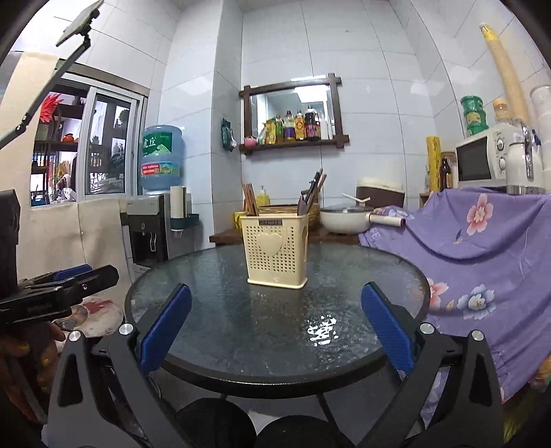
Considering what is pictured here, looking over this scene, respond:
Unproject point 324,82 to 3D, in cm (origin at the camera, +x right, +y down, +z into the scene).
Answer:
(34.5, -99.7, 124.6)

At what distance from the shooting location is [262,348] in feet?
0.814

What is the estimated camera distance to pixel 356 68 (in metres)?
1.192

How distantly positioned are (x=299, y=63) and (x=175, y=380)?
2250 mm

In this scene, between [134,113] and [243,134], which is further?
[243,134]

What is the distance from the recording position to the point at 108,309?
18.01 inches

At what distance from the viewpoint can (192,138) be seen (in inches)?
46.67

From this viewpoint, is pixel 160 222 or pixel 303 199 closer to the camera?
pixel 303 199

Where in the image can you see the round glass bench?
(207,276)

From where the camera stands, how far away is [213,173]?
47.12 inches

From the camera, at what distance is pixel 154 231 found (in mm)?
1001

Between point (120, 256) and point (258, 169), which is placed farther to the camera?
point (258, 169)

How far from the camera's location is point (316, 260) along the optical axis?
0.636 metres

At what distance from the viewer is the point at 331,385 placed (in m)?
0.180

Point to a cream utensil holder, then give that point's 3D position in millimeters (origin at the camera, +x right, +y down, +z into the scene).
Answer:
(276, 252), at (2, 62, 442)

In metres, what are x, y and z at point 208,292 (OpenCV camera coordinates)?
(-0.147, 0.153, 0.431)

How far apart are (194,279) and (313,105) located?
1.381 m

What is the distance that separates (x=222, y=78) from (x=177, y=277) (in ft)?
4.412

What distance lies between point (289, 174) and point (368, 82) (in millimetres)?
936
